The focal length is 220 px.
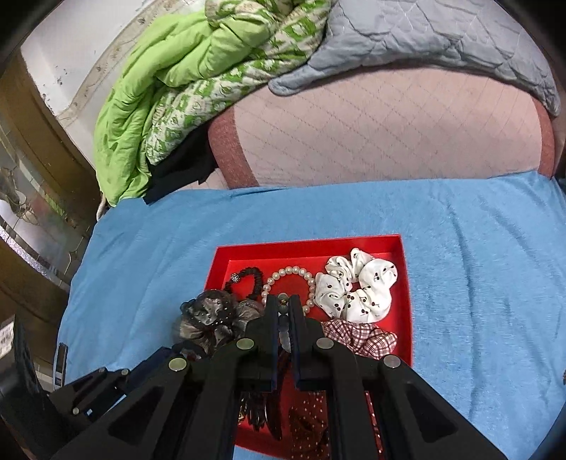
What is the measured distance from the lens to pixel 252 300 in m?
0.235

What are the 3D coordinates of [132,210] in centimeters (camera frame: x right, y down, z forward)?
(-39.8, -9.2, 48.6)

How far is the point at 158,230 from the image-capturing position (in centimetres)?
42.1

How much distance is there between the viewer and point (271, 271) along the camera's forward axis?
11.00 inches

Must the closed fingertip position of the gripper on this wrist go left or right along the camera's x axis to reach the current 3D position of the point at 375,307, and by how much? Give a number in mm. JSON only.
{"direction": "right", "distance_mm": 86}

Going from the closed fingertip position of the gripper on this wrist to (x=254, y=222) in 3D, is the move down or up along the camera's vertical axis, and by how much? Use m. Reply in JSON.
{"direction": "up", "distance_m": 0.073}

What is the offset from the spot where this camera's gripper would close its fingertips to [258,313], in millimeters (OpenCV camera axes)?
(-24, 39, 98)

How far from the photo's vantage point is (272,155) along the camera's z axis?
0.360m

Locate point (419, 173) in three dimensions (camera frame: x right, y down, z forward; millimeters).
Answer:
(241, -122, 302)

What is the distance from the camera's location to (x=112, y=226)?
0.499 meters

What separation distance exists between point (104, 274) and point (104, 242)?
12.2 centimetres

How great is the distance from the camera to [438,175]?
0.952ft

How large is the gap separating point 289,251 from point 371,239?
0.100 m

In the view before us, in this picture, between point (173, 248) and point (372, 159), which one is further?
point (173, 248)

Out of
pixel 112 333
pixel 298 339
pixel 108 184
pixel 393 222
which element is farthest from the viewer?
pixel 108 184

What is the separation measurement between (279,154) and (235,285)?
23.0cm

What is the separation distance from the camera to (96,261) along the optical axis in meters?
0.449

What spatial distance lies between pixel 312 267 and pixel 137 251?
0.381 meters

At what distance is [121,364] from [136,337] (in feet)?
0.216

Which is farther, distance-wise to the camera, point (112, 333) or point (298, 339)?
point (112, 333)

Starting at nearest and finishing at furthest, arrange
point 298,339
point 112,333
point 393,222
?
point 298,339, point 393,222, point 112,333

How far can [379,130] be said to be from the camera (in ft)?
0.907

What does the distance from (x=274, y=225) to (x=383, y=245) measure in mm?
169

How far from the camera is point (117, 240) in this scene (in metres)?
0.458

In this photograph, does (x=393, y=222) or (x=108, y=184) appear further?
(x=108, y=184)

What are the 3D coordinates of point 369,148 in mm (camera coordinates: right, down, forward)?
(145, -153, 302)

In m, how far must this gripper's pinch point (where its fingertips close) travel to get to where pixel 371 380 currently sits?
0.076
